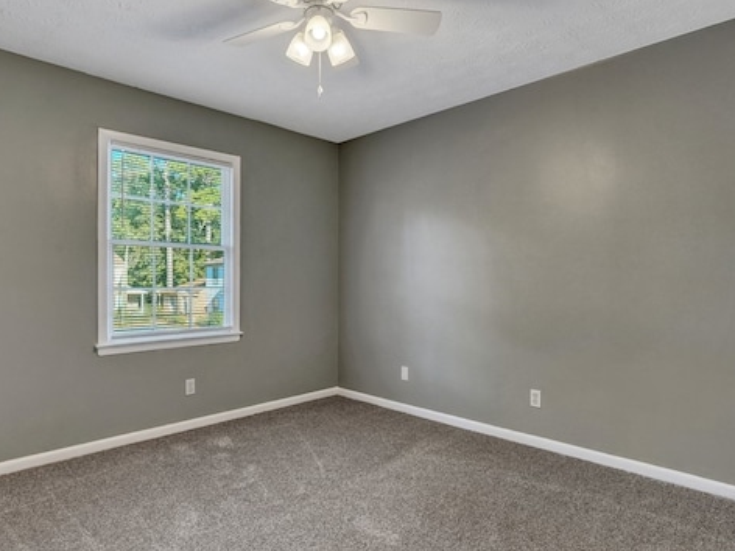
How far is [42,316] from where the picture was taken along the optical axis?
9.94 feet

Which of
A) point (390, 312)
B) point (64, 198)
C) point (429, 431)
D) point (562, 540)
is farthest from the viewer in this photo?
point (390, 312)

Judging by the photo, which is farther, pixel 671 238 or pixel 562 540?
pixel 671 238

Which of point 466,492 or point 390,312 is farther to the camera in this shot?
point 390,312

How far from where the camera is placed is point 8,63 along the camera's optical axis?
292cm

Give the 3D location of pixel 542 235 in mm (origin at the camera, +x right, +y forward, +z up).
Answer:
(1229, 3377, 275)

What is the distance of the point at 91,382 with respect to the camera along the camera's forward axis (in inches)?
127

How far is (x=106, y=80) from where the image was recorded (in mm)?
3318

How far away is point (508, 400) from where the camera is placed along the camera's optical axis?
3.54 meters

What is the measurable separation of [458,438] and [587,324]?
1.24m

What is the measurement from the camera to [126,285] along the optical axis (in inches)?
135

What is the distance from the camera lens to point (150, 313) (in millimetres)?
3562

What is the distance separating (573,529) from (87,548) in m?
2.22

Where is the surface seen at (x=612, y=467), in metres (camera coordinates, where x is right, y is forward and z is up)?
(1.54, 2.99, -1.21)

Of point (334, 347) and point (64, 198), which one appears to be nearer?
point (64, 198)

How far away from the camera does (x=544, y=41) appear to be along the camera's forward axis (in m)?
2.81

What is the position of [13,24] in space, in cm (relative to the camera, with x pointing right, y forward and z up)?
(-190, 260, 135)

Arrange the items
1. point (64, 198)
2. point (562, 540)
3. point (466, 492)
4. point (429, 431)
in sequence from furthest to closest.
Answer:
1. point (429, 431)
2. point (64, 198)
3. point (466, 492)
4. point (562, 540)

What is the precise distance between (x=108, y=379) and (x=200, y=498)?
1280 mm

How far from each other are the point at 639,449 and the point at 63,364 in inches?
146

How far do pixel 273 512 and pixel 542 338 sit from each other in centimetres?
211

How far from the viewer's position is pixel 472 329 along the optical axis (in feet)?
12.3

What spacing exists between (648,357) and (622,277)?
0.50 meters
